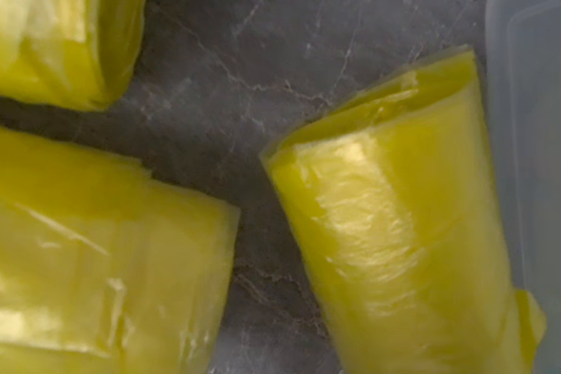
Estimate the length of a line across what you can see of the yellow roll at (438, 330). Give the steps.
True span ≈ 5.3 cm
Edges: (340, 356), (534, 305)
Apparent span = √((534 − 340)² + (356 − 305)²) = 201 px
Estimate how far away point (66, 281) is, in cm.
8.4
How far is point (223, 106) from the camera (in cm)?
12.9
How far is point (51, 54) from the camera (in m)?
0.077
